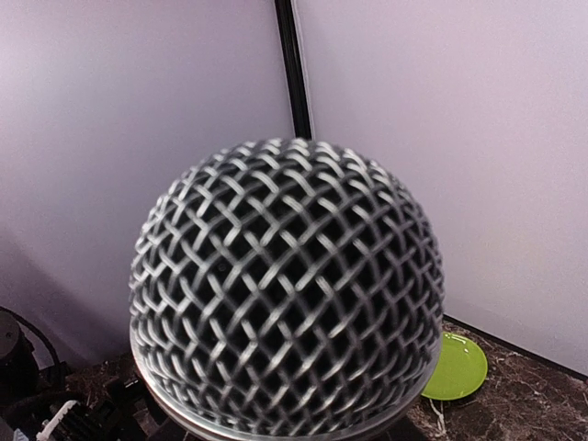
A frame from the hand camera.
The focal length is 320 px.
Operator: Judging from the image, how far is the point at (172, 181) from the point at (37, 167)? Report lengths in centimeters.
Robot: ~28.5 cm
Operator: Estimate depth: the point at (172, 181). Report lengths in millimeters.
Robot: ~626 mm
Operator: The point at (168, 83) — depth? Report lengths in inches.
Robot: ~22.5 in
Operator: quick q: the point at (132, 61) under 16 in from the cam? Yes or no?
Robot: no
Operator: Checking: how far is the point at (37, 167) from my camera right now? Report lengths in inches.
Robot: ~17.9 in
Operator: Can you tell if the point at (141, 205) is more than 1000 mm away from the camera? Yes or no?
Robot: no
